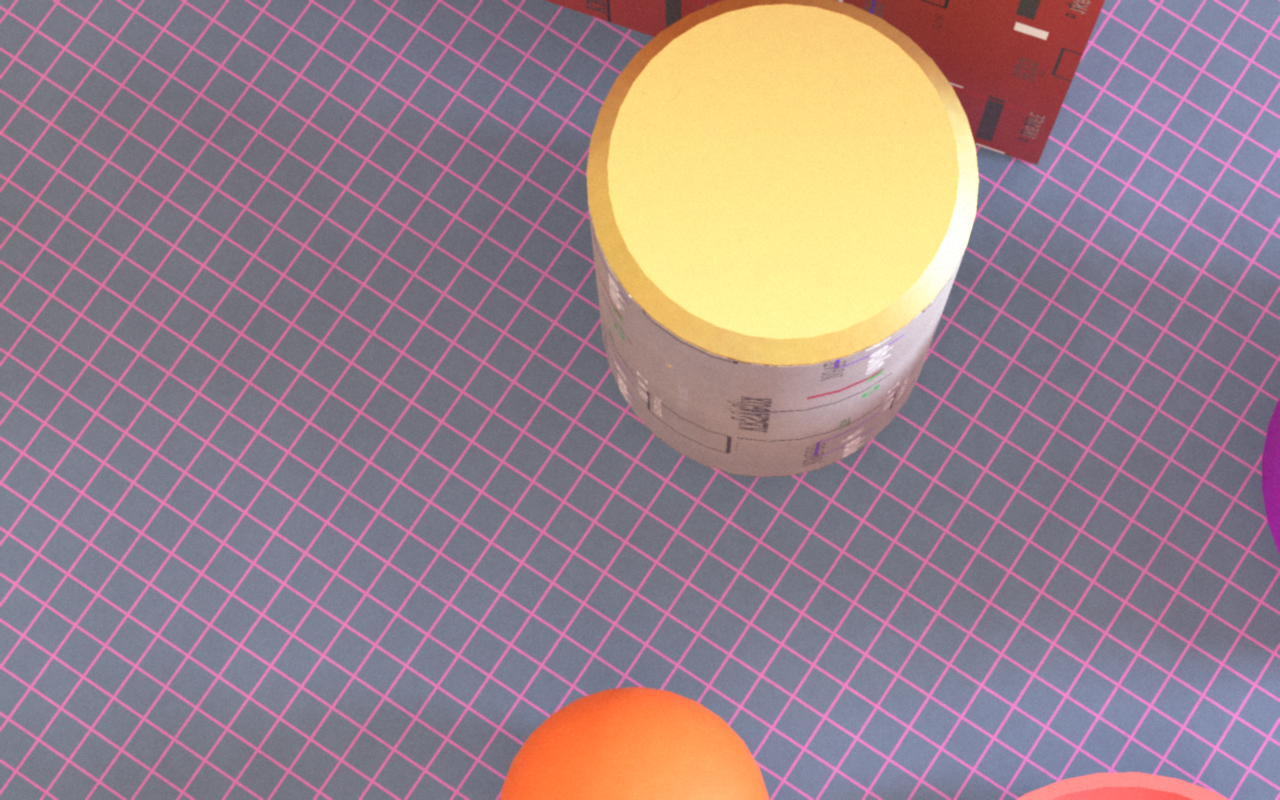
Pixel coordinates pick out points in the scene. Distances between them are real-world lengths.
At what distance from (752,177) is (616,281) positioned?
3.2 centimetres

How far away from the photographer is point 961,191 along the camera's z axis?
49.8cm

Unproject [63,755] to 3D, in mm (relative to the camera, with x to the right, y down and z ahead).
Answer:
(-127, 78, 585)

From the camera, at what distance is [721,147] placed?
500mm

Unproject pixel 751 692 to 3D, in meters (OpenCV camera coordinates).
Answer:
(0.025, 0.064, 0.586)

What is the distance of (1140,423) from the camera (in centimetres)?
59.9

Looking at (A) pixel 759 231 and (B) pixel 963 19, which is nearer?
(A) pixel 759 231

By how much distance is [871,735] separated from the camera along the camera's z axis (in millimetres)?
584

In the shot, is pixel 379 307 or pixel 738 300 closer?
pixel 738 300

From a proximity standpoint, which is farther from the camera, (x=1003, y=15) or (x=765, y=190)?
(x=1003, y=15)

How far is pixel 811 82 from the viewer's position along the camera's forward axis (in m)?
0.50

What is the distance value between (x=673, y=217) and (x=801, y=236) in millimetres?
24

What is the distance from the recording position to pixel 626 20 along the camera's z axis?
61.7cm

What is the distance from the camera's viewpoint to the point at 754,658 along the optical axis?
0.59 meters

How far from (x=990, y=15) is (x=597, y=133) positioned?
0.302 ft

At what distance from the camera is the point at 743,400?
0.52 metres

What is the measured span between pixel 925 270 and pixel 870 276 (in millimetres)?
10
